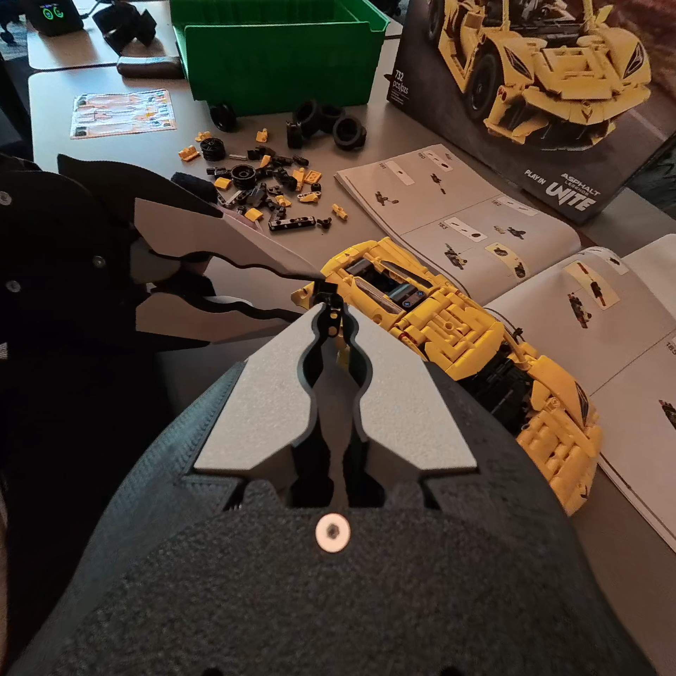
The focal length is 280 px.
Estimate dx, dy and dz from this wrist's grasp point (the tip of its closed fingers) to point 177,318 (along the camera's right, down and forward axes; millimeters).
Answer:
(-88, 4, 6)

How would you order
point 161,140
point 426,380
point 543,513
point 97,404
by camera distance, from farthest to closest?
point 161,140, point 97,404, point 426,380, point 543,513

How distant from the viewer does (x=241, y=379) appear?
0.088 metres

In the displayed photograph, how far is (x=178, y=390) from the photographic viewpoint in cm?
23.6

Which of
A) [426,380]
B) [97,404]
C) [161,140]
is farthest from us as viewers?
[161,140]

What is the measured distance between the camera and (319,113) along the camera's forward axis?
410mm

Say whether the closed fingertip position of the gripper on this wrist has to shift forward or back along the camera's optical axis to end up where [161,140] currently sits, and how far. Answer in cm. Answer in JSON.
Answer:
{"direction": "forward", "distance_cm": 24.6}

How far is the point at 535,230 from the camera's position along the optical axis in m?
0.339

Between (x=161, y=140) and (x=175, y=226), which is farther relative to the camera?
(x=161, y=140)

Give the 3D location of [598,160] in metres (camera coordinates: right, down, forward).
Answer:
(0.303, -0.206, 0.330)

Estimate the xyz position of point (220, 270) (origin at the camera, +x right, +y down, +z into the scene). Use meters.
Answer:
(-0.124, -0.072, 0.300)

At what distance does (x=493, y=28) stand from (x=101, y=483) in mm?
604

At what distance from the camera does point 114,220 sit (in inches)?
5.57

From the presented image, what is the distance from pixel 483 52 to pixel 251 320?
0.472 meters

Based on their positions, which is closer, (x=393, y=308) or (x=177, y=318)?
(x=177, y=318)

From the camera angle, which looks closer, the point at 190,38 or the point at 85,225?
the point at 85,225

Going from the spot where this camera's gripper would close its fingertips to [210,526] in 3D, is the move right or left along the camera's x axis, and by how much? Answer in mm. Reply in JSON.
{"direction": "left", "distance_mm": 22}

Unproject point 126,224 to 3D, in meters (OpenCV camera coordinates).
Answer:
(-0.107, -0.058, 0.144)

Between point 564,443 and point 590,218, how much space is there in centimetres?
35.4

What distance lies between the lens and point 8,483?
18.0cm

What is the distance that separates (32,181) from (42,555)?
0.202m

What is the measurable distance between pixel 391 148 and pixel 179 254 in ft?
1.355

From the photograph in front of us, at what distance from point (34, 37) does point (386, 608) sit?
3.045ft

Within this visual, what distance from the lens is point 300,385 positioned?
0.282ft

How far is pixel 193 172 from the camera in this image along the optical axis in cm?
37.2

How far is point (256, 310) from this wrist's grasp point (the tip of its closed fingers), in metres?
0.052

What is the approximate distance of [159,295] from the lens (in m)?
0.153
